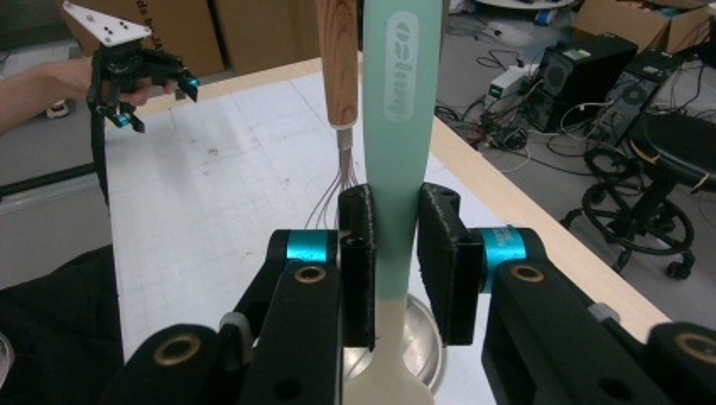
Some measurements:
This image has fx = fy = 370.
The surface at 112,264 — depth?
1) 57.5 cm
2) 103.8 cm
1) 57.5 cm
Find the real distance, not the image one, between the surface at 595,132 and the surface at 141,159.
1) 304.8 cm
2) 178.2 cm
2) 178.2 cm
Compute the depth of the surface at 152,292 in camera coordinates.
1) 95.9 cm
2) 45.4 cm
2) 45.4 cm
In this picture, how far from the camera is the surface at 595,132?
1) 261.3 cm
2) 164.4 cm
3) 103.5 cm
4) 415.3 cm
2) 164.4 cm
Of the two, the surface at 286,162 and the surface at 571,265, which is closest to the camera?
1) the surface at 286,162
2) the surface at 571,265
2) the surface at 571,265
